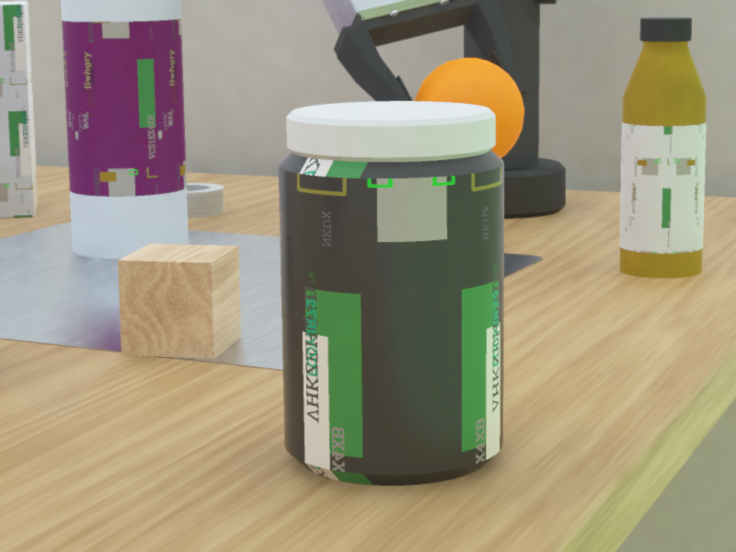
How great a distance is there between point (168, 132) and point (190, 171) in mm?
459

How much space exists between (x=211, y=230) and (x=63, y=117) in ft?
1.45

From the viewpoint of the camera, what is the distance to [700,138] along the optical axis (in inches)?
39.09

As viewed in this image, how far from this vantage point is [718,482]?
4.586 feet

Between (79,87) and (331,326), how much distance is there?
50.8 centimetres

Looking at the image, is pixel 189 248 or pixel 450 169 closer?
pixel 450 169

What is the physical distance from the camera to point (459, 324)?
2.002 ft

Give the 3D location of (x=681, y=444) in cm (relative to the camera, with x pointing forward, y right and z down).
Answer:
(72.5, 13.4, 7.2)

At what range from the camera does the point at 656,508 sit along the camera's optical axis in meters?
1.42

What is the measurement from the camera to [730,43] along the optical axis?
1.33 metres

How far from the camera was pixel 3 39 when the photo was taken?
1230mm

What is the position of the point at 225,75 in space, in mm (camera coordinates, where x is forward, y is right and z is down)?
(1507, -127, -179)

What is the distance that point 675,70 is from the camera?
0.98 meters

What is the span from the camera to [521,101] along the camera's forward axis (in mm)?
963

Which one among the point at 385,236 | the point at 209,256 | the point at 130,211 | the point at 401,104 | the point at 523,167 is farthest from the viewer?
the point at 523,167

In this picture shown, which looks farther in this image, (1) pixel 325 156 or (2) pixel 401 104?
(2) pixel 401 104

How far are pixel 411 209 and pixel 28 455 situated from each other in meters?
0.19
